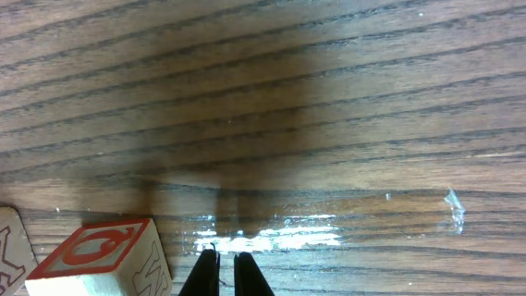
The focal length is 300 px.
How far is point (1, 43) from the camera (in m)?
0.09
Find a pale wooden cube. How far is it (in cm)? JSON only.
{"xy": [101, 282], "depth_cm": 8.2}
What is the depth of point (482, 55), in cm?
8.2
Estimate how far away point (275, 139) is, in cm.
9.5
